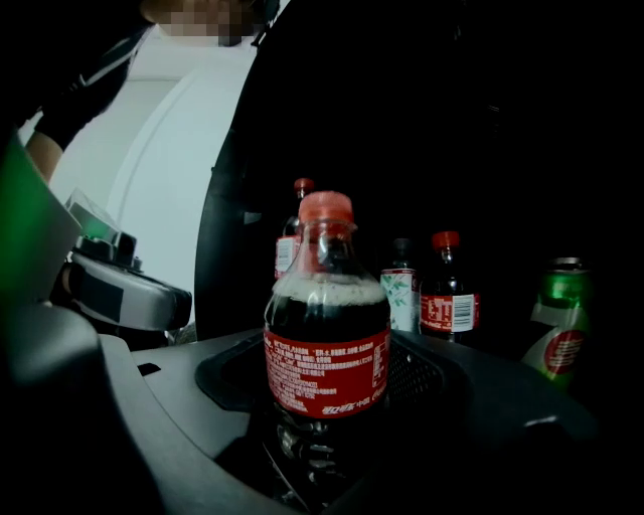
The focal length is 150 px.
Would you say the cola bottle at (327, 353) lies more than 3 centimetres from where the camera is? Yes.
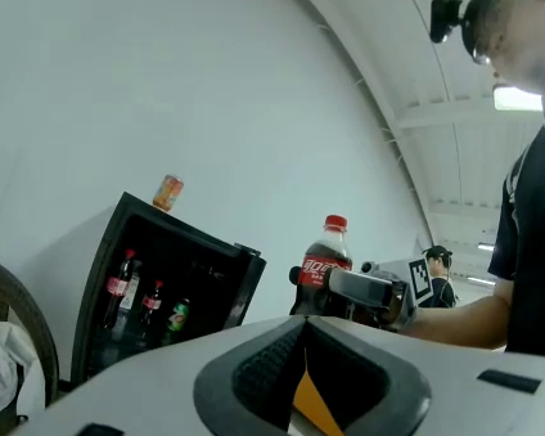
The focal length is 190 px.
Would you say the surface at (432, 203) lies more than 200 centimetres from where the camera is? Yes.
